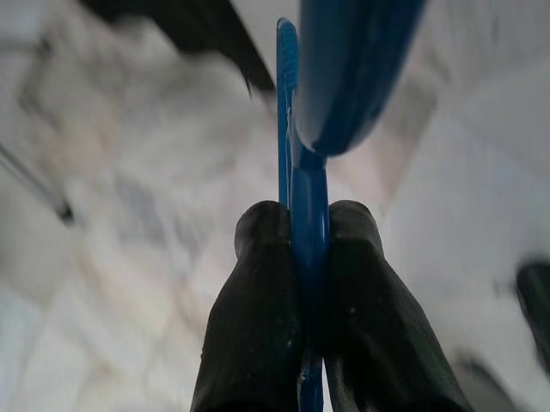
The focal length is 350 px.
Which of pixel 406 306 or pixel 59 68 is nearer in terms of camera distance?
pixel 406 306

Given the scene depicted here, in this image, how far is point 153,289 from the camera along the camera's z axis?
2.346 ft

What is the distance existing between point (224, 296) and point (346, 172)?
62.1cm

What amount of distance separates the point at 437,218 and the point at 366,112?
23.95 inches

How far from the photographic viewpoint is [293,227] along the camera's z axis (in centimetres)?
7.6

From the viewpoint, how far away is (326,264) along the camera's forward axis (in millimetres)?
73

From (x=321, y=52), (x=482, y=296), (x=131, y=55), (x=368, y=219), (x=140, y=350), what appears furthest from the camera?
(x=131, y=55)

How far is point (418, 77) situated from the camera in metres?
0.67

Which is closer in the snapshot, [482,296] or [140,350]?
[482,296]

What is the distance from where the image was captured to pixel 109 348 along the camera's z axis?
28.39 inches

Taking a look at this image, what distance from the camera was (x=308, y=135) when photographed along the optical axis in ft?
0.23

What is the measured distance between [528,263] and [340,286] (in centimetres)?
65.0

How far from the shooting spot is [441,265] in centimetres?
59.8

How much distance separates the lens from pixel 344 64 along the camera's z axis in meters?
0.06

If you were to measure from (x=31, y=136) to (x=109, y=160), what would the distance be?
233 millimetres

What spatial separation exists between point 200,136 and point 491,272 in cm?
62.6

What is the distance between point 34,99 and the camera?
0.88 meters

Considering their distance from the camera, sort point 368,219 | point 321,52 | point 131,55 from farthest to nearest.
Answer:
point 131,55
point 368,219
point 321,52

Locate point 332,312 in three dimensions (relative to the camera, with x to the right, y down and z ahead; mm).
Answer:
(10, 20, 65)

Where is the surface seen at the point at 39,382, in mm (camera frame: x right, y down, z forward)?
(-521, 389, 762)

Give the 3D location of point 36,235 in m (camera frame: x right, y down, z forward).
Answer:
(-0.568, 0.074, 0.821)

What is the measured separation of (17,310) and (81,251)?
210 millimetres
